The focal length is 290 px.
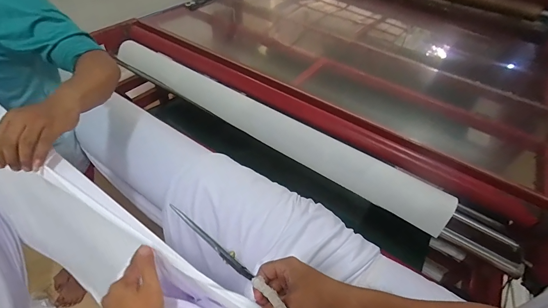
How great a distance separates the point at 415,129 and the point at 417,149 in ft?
0.667

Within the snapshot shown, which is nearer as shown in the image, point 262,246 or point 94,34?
point 262,246

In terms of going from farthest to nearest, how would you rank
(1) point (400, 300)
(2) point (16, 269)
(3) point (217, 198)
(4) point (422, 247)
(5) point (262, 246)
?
(4) point (422, 247) > (2) point (16, 269) > (3) point (217, 198) > (5) point (262, 246) > (1) point (400, 300)

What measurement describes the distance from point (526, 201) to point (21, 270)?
1838 millimetres

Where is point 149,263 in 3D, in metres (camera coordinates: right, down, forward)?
(-0.175, 0.154, 0.399)

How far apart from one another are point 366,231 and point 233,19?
200.5 cm

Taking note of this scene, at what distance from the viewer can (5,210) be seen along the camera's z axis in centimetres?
97.9

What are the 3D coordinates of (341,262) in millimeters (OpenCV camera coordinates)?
(146, 235, 620)

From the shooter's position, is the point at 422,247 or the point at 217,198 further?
the point at 422,247

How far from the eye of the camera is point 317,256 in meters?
0.622

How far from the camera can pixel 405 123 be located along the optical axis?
122.8 cm

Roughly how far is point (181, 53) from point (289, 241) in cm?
129.2

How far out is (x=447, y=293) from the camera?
614 mm

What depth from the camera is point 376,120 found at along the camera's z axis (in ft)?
4.368

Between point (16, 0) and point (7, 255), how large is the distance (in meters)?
0.943

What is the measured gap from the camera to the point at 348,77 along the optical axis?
137.4 cm

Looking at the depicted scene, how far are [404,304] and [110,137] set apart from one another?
35.78 inches

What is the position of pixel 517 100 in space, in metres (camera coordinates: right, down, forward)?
(1.184, -0.261, 1.408)

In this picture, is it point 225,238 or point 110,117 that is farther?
point 110,117

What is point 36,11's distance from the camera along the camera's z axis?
645 mm

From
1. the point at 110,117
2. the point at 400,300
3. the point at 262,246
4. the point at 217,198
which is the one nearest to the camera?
the point at 400,300

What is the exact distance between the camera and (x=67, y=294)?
1.418 m

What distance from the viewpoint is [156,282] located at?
393 mm
